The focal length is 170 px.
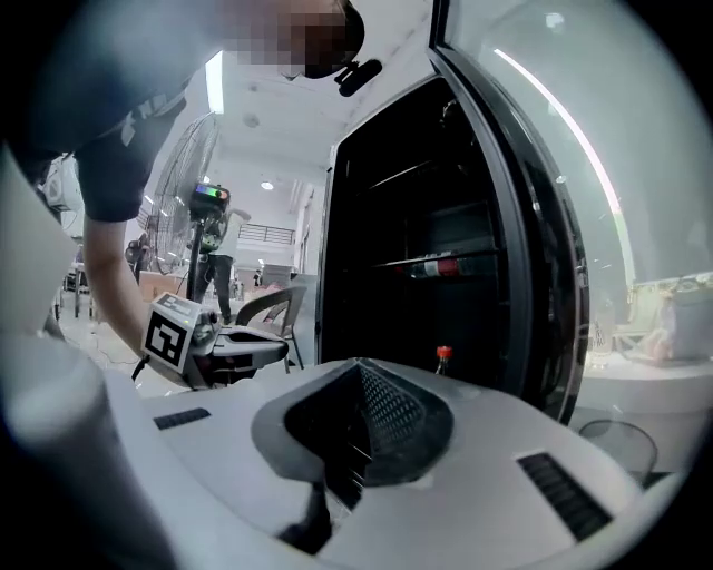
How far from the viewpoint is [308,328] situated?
1441 mm

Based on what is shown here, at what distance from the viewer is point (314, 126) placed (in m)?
2.026

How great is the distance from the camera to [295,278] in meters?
1.405

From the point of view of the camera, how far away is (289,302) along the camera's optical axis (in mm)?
1006

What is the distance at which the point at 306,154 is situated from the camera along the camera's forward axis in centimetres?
261.2

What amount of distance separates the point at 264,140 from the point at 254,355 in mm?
3430

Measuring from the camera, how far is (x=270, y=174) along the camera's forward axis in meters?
2.625

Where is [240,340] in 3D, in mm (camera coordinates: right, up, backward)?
(-185, -96, -216)

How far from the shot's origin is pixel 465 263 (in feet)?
1.319

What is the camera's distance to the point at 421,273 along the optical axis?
1.571 ft

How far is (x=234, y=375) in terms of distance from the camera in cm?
17.7

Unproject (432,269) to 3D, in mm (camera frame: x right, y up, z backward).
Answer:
(200, 21, -448)

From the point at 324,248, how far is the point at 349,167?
24.9 cm

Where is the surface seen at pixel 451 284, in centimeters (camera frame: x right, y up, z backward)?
(25.7, -2.0, -44.3)
